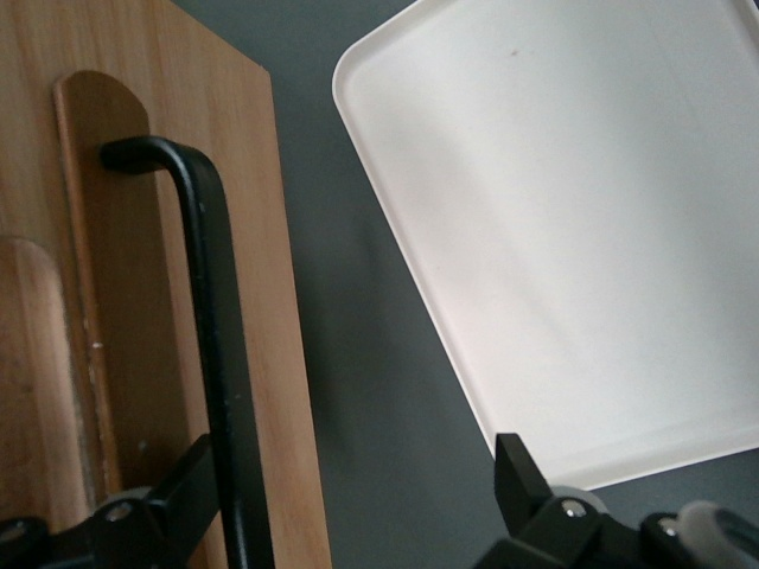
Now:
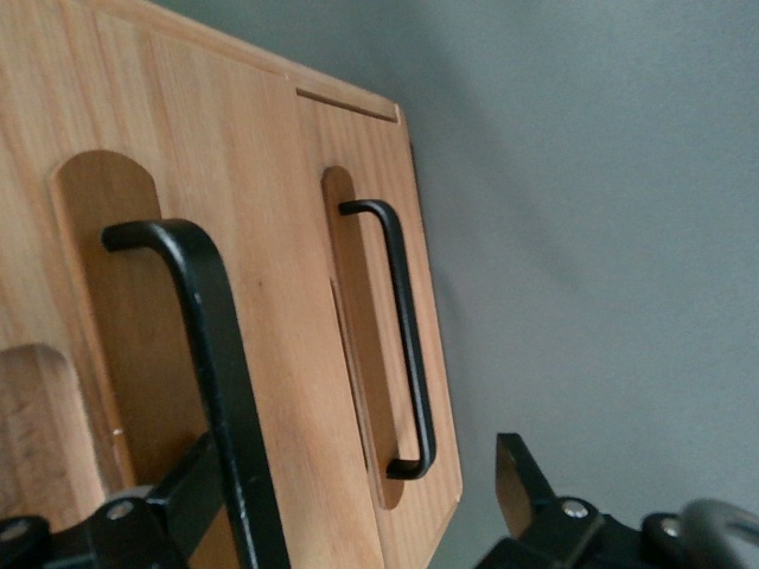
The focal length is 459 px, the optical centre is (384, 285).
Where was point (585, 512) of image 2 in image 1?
on the gripper
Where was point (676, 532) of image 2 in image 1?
on the gripper
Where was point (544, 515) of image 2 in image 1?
on the gripper
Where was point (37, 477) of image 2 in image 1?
moved
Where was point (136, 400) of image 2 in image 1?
moved
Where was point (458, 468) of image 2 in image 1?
hidden
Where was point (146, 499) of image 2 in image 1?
on the gripper
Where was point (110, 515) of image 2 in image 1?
on the gripper
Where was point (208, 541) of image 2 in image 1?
on the gripper
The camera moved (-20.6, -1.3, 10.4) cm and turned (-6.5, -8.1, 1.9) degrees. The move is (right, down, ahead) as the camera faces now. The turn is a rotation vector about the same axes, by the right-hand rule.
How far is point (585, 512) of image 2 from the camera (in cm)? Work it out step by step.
In image 1: it moves with the camera, so can't triangulate
Depth by eye ~ 9.3 cm
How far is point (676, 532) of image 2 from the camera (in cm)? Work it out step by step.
In image 1: it moves with the camera, so can't triangulate
Depth by eye ~ 8.7 cm
